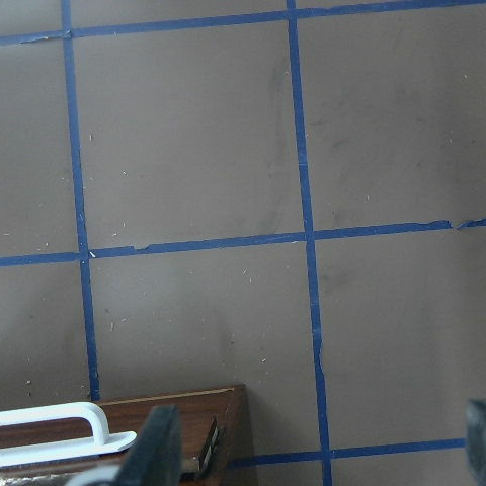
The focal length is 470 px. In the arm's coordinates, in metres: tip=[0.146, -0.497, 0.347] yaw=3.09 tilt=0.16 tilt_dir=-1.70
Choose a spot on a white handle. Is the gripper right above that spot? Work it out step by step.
White handle: at (103, 442)
Going straight down, the gripper lands at: (295, 314)
Gap right in the picture: about -0.159 m
Gap up in the picture: about -0.085 m
Picture right, in the arm's axes = (cos(yaw), sin(yaw)) = (cos(3.09), sin(3.09)) = (-0.999, 0.052)
Picture up, in the arm's axes = (-sin(yaw), cos(yaw)) = (-0.052, -0.999)
Move = gap right * picture right + gap up * picture up = -0.159 * (-0.999, 0.052) + (-0.085) * (-0.052, -0.999) = (0.163, 0.077) m
Target = tip + move = (0.146, -0.497) + (0.163, 0.077) = (0.309, -0.420) m
Length of the move = sqrt(0.163^2 + 0.077^2) = 0.180 m
Lined up (within 0.02 m)? 0.180 >= 0.02, so no
